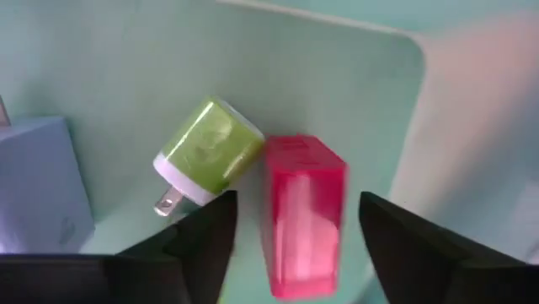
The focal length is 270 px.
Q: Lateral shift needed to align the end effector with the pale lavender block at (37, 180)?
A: 3.6 in to the left
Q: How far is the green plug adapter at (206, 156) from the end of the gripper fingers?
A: 1.6 in
